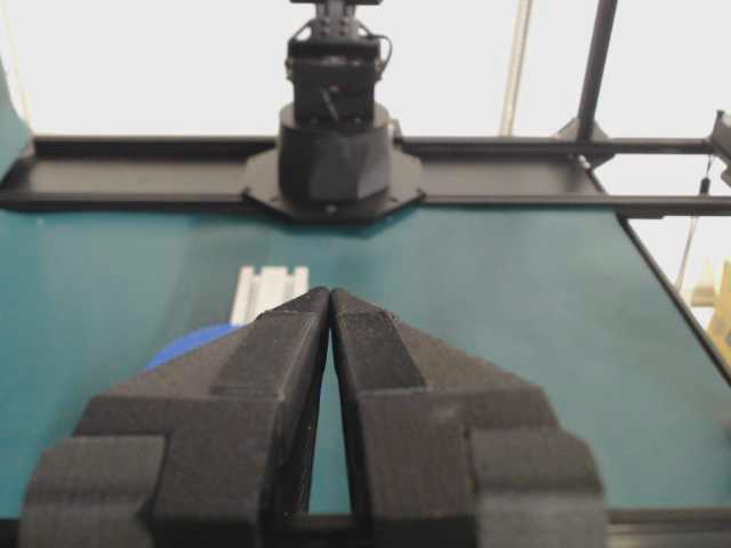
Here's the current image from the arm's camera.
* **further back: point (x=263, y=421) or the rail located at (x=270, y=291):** the rail located at (x=270, y=291)
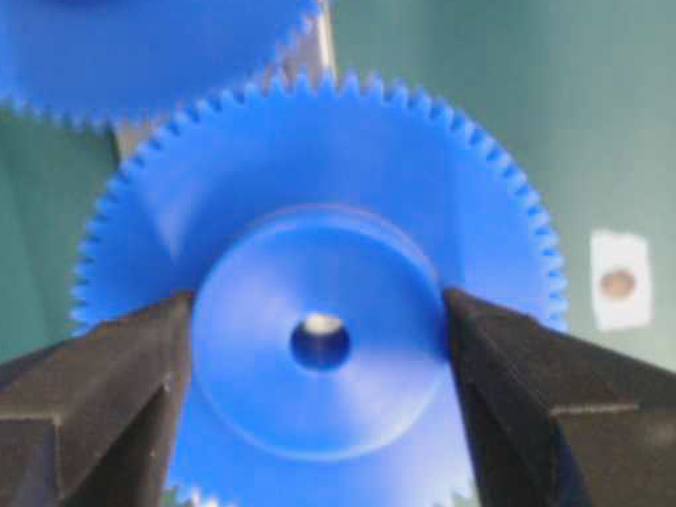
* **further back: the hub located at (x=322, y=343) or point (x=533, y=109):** point (x=533, y=109)
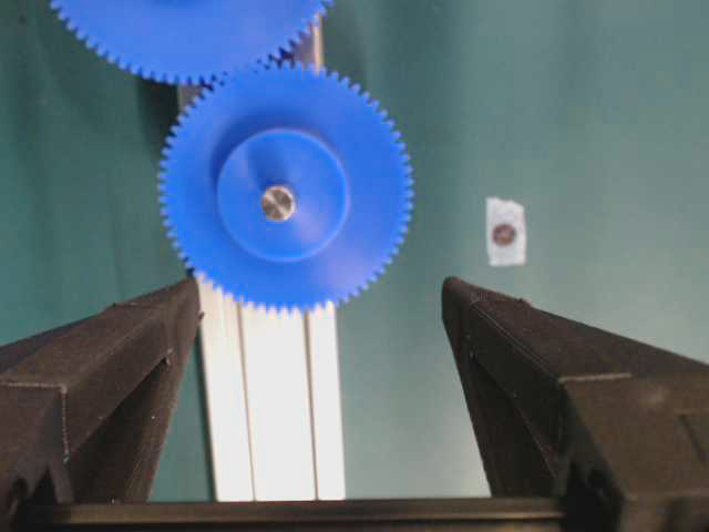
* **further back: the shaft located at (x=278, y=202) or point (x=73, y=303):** point (x=73, y=303)
